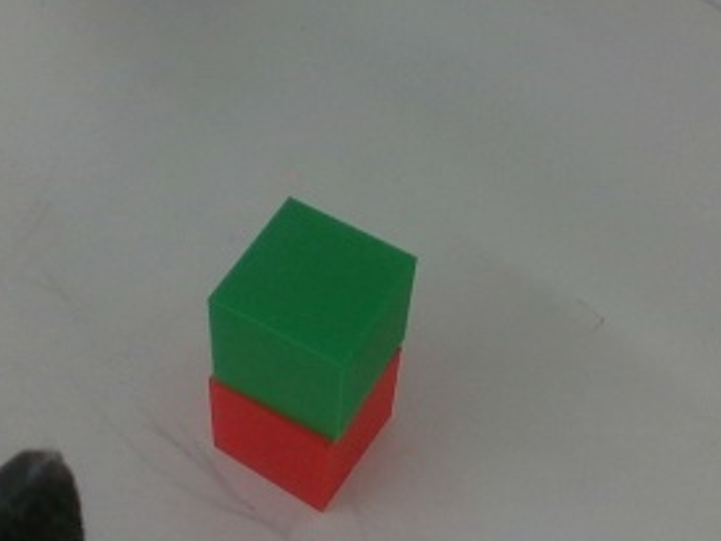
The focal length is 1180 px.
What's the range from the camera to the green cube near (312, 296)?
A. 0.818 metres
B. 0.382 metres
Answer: B. 0.382 metres
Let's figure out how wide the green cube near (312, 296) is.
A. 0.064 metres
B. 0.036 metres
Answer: A. 0.064 metres
